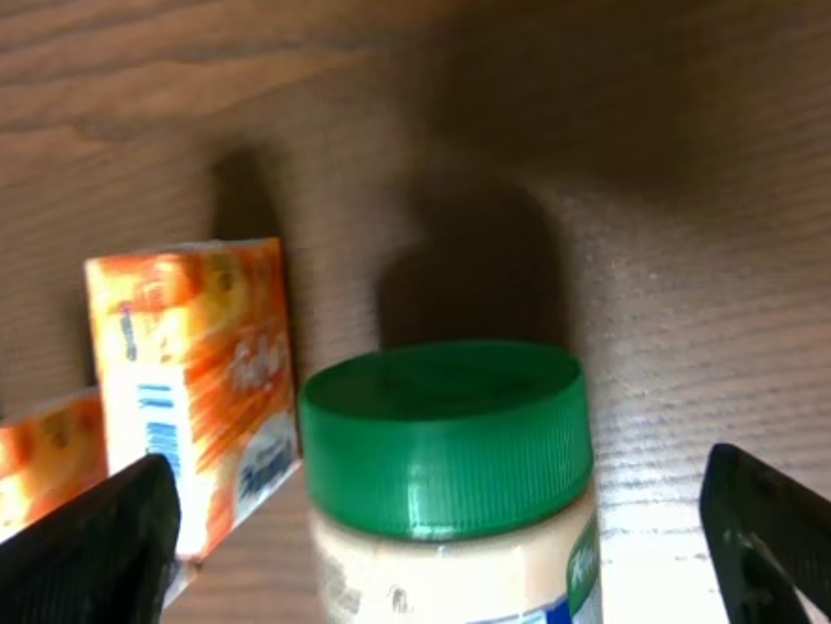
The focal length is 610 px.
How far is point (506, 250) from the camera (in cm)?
16.9
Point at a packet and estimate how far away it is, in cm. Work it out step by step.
Location: (185, 303)
Opposite edges: (181, 247), (213, 548)
Size in the image = √((213 − 181)² + (548 − 247)²) = 303 px
Physical size ≈ 7.4 cm
Depth = focal length × physical size / size in the image = 610 × 7.4 / 303 = 14.9 cm
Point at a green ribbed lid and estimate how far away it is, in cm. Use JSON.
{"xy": [448, 448], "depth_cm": 11.2}
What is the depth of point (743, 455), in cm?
8.8
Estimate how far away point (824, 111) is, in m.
0.145
